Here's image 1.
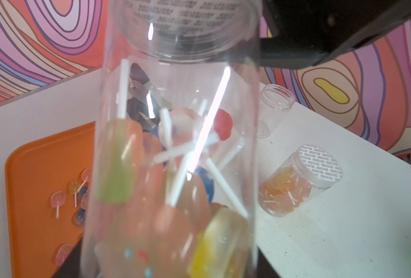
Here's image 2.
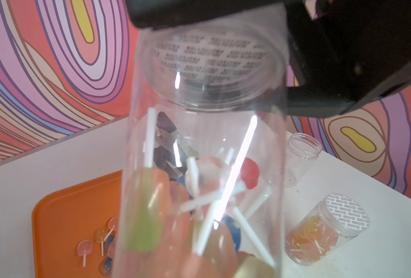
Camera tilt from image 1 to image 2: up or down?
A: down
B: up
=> B
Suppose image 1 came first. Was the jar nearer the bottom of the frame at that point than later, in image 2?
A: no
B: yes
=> A
